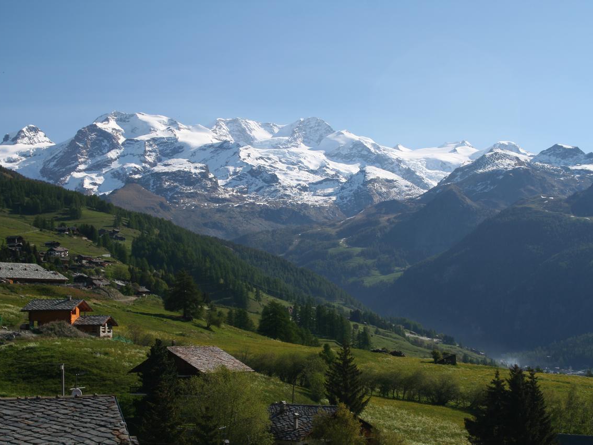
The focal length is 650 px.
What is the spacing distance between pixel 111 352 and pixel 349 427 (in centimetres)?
3852

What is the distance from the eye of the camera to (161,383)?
151 ft

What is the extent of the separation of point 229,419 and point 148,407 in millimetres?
6101

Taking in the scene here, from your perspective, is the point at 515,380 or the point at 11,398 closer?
the point at 11,398

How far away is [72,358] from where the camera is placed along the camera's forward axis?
7035cm

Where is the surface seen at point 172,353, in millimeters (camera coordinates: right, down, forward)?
(-11648, 12336, 61524)

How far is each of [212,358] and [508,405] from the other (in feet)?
93.2

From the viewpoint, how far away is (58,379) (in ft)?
208

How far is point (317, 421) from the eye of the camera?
1963 inches

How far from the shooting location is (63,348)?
7409 cm

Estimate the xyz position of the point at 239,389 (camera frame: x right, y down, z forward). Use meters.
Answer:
(-4.30, 12.62, 49.41)

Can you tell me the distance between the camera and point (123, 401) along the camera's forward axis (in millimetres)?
55630

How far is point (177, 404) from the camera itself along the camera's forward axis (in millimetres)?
47416

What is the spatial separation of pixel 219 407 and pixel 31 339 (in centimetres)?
3978

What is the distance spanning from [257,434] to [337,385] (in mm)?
26574

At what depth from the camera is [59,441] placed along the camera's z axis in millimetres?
18584

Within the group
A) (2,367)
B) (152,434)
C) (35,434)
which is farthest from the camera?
(2,367)

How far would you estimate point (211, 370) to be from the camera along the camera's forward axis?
59.5 meters

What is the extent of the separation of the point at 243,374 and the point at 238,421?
7.23 metres

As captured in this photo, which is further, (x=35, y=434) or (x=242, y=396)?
(x=242, y=396)

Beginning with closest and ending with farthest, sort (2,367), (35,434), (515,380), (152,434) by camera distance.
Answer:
(35,434)
(152,434)
(515,380)
(2,367)

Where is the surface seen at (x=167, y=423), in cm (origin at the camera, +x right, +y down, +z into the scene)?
(-852, 1322, 4298)
